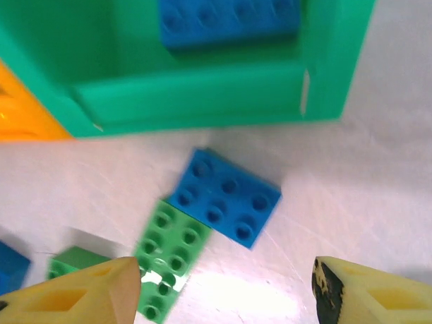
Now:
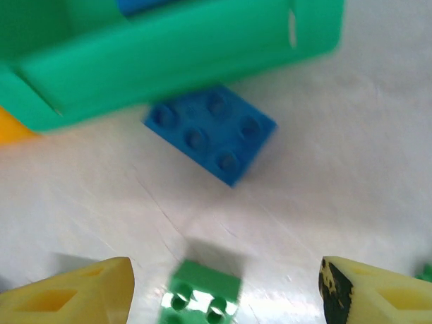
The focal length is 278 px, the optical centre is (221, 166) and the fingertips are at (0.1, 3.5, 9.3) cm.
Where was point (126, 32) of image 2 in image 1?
[168, 80]
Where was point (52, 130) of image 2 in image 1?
[89, 137]
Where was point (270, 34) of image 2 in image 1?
[285, 103]
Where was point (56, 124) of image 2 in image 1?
[95, 134]
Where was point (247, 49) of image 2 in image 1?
[265, 109]
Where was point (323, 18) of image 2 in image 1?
[328, 100]
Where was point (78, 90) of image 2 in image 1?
[121, 116]
